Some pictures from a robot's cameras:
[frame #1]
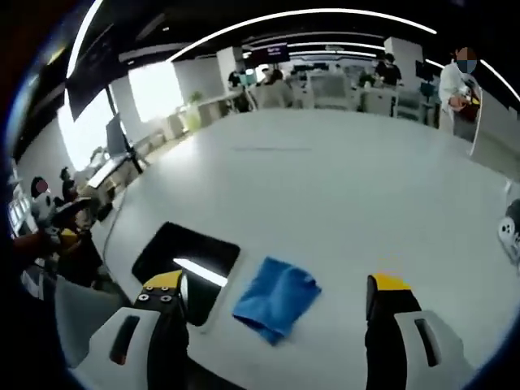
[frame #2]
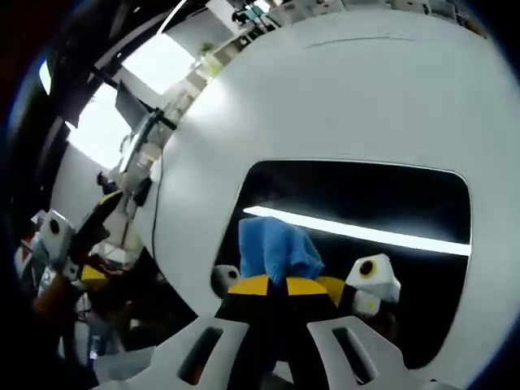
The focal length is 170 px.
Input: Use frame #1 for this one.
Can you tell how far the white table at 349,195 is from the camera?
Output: 33.6 centimeters
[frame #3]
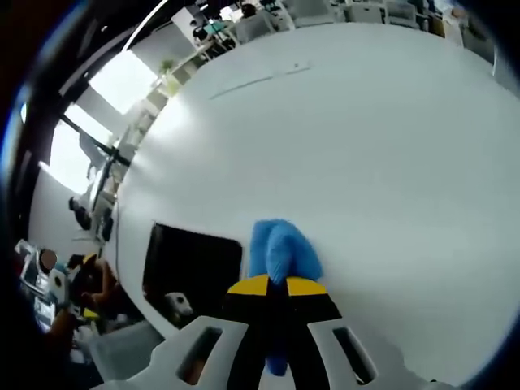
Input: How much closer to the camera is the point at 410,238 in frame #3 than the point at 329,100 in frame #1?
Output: 151.7 centimeters
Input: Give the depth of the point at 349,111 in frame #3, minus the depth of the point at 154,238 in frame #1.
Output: -11.9 centimeters
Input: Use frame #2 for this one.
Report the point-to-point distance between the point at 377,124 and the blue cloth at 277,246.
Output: 15.2 centimeters
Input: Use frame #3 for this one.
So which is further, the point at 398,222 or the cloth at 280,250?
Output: the point at 398,222
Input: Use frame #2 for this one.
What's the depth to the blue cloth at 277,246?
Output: 10.9 centimeters
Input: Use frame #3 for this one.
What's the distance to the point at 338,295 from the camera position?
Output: 13.1 centimeters
